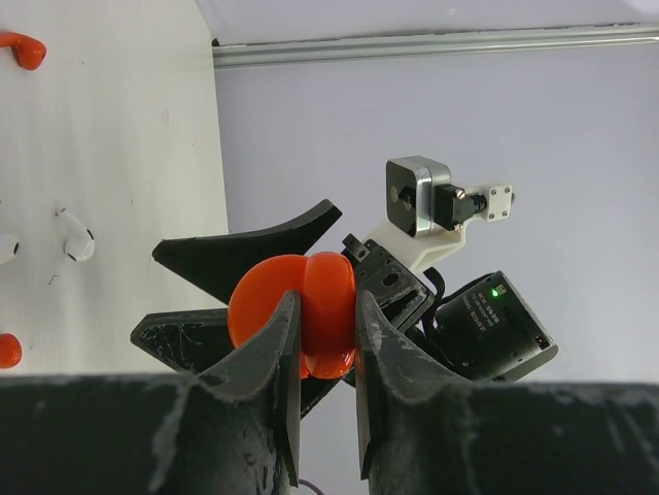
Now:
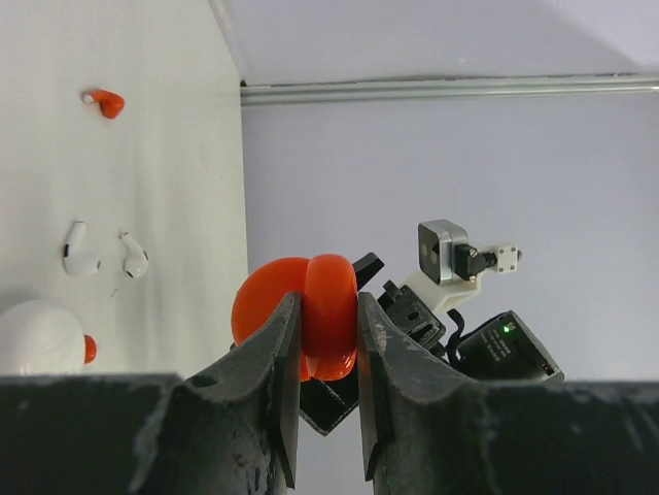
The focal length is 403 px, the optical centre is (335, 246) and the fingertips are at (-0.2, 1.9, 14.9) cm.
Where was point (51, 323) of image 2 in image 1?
out of view
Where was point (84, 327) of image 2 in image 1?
[6, 324]
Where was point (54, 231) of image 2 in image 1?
out of view
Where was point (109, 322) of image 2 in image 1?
[46, 314]
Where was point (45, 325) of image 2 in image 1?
out of view
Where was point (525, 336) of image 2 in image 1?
[518, 302]
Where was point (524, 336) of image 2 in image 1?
[516, 302]
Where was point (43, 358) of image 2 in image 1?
out of view
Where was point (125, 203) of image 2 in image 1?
[60, 174]
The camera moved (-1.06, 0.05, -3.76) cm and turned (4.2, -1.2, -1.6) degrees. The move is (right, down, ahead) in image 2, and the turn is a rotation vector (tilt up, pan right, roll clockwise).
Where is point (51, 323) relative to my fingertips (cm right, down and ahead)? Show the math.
In image 1: out of view, so can't triangulate
Depth by eye: about 17.3 cm
Right of the camera: about -12.4 cm
Down from the camera: about 3.3 cm
From the fingertips = (right, down, depth) - fingertips = (-12.4, 3.3, 17.3) - (-0.2, 1.9, 14.9) = (-12.2, 1.4, 2.4) cm
If I closed now, would that point be between the fingertips? no
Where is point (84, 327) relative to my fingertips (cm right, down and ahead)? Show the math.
In image 1: (6, 324)
Lens distortion: small
With the camera's turn undone = (6, 324) rotated by (-4.2, 1.2, 1.6) degrees = (12, 344)
Parallax in x = 12 - 84 = -72 px
Pixels from centre = 12 - 335 = -323 px
Depth = (focal length * move right - pixels from centre * move ahead) / parallax = (403 * (-1.06) - (-323) * (-3.76)) / (-72) = (-427.18 - 1214.48) / (-72) = -1641.66 / (-72) = 22.8 cm
Right of the camera: about -14.4 cm
Down from the camera: about 4.6 cm
From the fingertips = (right, down, depth) - fingertips = (-14.4, 4.6, 22.8) - (-0.2, 1.9, 14.9) = (-14.2, 2.7, 7.9) cm
If I closed now, would that point be between the fingertips? no
